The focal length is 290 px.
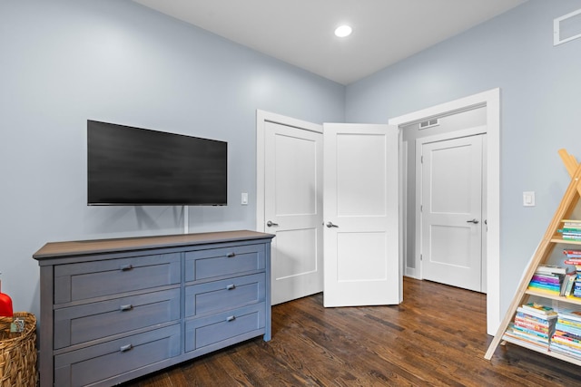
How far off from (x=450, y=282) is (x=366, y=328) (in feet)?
6.52

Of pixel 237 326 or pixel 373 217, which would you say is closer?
pixel 237 326

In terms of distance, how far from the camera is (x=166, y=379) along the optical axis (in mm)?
1865

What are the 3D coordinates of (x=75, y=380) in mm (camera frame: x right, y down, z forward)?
(-1152, 1004, 1577)

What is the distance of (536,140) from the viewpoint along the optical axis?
223 cm

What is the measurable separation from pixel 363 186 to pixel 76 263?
8.43 feet

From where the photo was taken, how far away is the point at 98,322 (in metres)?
1.65

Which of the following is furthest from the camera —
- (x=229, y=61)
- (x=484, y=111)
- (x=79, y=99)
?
(x=484, y=111)

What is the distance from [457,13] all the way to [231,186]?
8.07 feet

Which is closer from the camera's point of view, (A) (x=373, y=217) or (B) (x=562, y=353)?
(B) (x=562, y=353)

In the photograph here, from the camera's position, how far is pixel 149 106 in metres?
2.37

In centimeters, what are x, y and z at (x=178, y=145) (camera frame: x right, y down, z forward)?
(-85, -36, 222)

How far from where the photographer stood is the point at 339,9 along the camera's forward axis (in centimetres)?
241

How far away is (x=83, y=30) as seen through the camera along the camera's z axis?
209 centimetres

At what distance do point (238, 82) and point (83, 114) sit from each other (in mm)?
1360

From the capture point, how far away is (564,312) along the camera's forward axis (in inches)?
76.8

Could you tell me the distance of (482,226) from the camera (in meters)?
3.66

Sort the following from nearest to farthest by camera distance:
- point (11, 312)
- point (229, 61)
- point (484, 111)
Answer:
point (11, 312)
point (229, 61)
point (484, 111)

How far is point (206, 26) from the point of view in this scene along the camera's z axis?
2645 millimetres

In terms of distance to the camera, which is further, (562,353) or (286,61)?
(286,61)

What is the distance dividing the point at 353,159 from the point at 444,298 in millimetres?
1941

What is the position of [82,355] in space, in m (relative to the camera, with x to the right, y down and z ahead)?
(-1.13, 0.88, 1.59)

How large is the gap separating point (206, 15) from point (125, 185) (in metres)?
1.59
